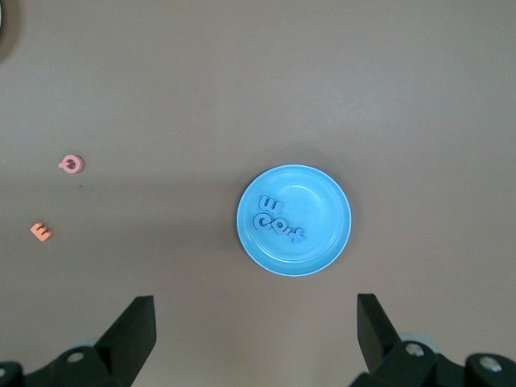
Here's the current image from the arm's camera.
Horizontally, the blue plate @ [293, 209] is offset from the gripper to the right.
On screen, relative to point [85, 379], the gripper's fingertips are higher.
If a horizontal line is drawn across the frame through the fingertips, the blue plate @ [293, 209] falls above it.
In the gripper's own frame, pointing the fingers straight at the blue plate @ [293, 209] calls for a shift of 0.041 metres to the right and 0.053 metres down.
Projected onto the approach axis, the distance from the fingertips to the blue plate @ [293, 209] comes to 0.445 metres.
